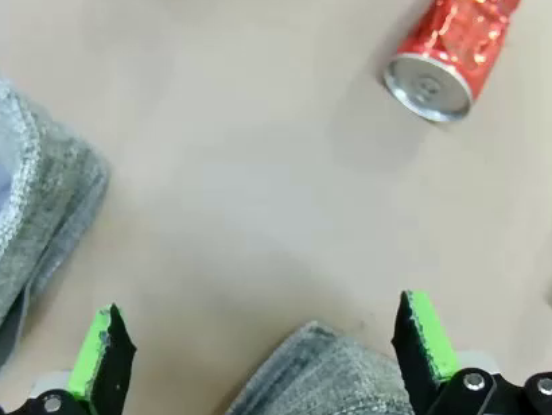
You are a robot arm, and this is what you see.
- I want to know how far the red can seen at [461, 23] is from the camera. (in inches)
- about 9.2 inches
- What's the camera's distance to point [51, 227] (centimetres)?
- about 18.9 centimetres
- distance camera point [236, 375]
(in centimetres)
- about 24.6 centimetres
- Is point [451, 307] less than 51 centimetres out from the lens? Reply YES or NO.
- YES
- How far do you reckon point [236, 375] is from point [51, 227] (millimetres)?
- about 121 millimetres
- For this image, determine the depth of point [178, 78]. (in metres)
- about 0.252 metres
